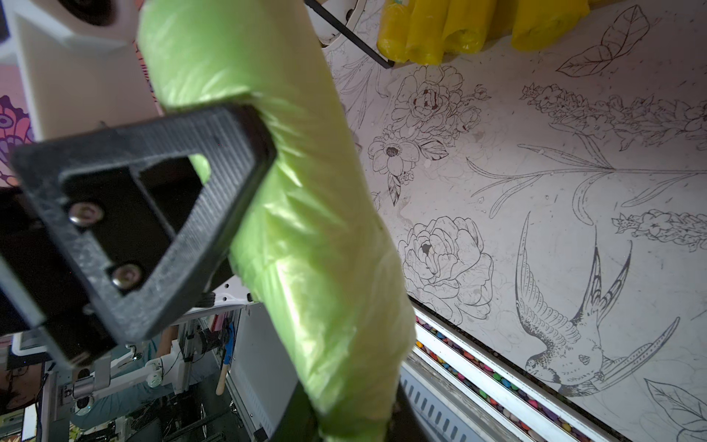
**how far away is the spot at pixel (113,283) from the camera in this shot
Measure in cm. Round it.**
That's 8 centimeters.

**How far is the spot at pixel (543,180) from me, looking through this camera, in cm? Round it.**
That's 27 centimeters.

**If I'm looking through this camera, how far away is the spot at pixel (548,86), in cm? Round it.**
About 27 centimeters from the camera.

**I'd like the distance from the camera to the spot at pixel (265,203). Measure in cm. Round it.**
Approximately 6 centimeters.

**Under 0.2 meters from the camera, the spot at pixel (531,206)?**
nope

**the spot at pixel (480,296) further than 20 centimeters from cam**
yep

